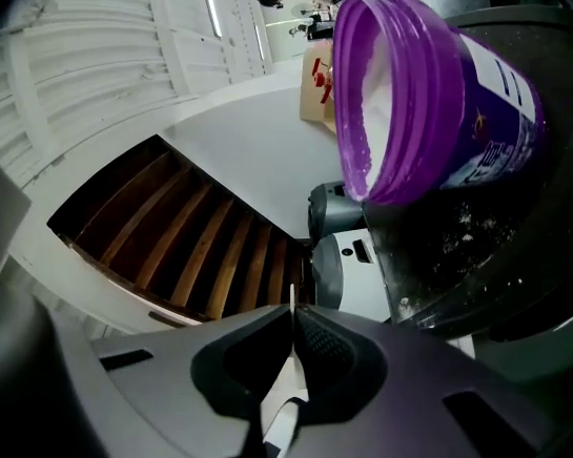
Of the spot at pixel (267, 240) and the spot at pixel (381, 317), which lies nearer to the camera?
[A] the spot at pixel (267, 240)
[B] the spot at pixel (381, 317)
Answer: B
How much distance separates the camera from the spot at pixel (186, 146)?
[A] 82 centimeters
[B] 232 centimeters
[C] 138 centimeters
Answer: C
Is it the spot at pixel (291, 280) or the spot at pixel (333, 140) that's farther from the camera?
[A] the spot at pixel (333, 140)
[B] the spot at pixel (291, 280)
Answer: B
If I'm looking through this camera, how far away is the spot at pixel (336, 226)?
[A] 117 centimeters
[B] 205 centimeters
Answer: A
